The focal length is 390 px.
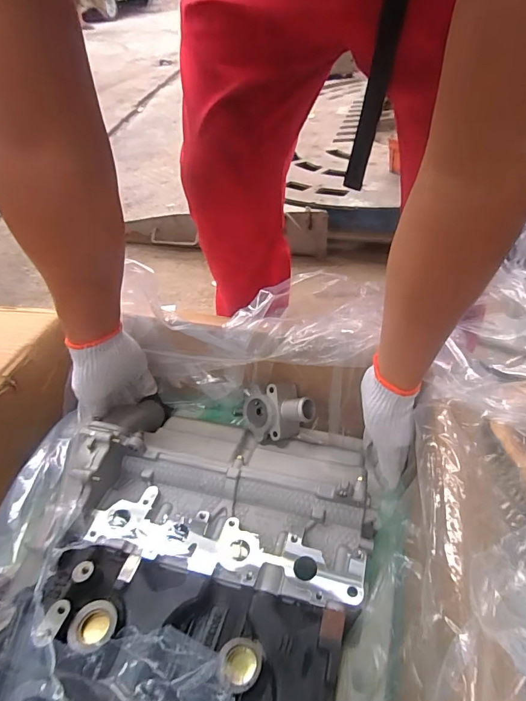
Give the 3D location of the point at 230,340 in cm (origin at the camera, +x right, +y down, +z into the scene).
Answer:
(-3.9, -1.1, 51.7)

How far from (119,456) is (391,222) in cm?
112.7

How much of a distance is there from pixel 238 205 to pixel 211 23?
19.4cm

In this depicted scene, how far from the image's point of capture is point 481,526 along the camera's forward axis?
1.067ft

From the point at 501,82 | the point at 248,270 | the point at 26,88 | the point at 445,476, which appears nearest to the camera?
the point at 501,82

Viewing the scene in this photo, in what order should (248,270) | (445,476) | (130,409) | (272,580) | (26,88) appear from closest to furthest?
(26,88), (445,476), (272,580), (130,409), (248,270)

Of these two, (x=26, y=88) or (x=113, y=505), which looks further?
(x=113, y=505)

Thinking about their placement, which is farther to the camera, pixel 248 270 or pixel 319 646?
pixel 248 270

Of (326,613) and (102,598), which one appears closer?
(326,613)

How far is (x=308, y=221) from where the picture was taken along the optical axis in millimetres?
1237

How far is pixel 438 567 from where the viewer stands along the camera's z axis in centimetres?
29.2

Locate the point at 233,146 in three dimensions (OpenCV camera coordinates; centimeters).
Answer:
(-3.5, -25.7, 52.3)

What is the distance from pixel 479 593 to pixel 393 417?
0.185 metres

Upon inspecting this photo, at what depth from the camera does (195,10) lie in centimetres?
47.3

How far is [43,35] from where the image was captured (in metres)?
0.264

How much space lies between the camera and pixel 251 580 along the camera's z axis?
404 mm

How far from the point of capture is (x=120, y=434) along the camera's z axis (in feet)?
1.689

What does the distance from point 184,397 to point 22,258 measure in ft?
3.344

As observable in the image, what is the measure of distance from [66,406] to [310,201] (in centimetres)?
98.6

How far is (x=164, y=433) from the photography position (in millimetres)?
558

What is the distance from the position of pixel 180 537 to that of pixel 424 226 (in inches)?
15.99

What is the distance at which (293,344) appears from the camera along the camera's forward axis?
49.7 centimetres

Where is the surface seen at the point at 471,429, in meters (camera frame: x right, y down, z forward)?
(0.228, 0.087, 0.409)
